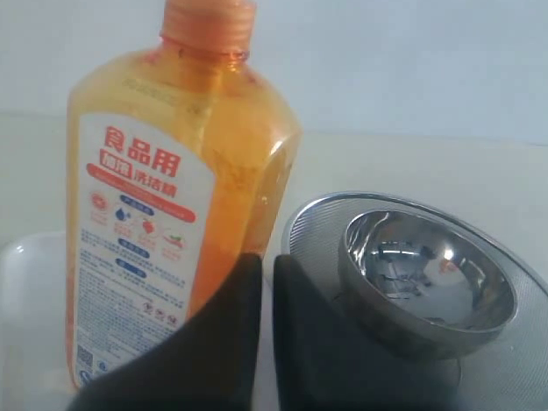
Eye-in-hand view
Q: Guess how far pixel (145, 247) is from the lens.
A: 19.2 centimetres
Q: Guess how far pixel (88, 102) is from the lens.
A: 17.0 centimetres
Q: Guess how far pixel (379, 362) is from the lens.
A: 6.7 centimetres
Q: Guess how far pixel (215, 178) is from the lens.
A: 16.6 centimetres
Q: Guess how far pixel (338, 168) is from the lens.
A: 60.6 centimetres
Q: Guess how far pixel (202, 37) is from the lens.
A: 16.7 centimetres
